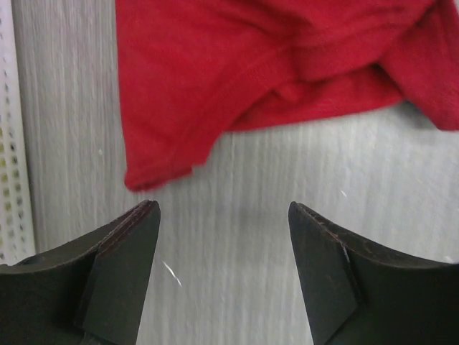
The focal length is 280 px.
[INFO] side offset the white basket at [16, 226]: 16 cm to the left
